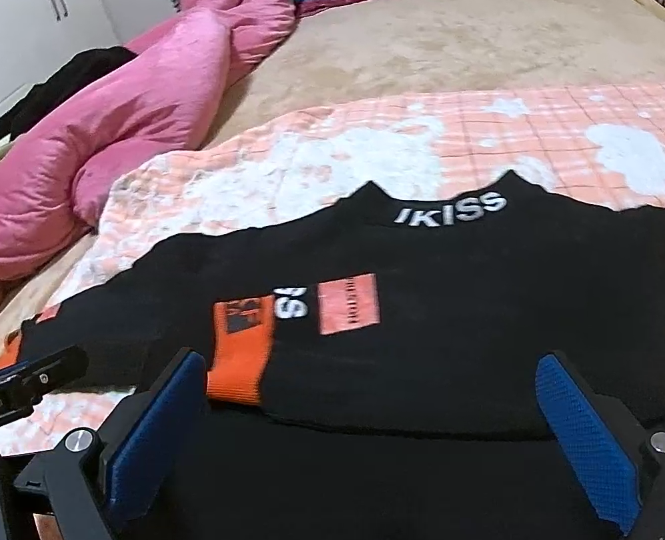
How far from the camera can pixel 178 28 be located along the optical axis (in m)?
0.77

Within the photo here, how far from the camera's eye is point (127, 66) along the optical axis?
0.63 m

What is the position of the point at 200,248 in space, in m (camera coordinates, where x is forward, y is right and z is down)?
(0.377, -0.126, -0.019)

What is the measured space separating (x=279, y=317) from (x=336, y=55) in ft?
2.46

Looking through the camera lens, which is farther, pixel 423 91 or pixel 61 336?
pixel 423 91

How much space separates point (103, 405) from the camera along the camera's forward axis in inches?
12.10

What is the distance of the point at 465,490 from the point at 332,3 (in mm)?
1660

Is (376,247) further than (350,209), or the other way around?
(350,209)

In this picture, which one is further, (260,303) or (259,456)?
(260,303)

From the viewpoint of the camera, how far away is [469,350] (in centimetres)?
23.0

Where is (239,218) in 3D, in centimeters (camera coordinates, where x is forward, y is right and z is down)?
(44.2, -10.3, -5.6)

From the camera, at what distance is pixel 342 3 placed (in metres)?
1.36

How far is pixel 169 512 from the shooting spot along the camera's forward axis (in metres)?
0.22

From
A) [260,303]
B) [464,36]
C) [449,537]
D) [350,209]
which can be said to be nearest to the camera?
[449,537]

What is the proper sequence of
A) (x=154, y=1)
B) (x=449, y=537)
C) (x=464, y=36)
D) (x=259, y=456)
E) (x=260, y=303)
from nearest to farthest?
(x=449, y=537) → (x=259, y=456) → (x=260, y=303) → (x=464, y=36) → (x=154, y=1)

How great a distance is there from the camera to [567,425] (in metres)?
0.09

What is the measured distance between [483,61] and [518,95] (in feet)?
0.54

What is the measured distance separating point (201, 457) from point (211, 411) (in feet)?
0.12

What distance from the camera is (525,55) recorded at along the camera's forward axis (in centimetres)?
58.0

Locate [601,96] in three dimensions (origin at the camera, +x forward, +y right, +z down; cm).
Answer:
(42.6, 35.7, -23.0)

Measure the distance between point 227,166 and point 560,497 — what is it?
21.14 inches

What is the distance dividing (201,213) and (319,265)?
0.735 ft

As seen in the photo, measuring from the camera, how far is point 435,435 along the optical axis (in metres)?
0.21
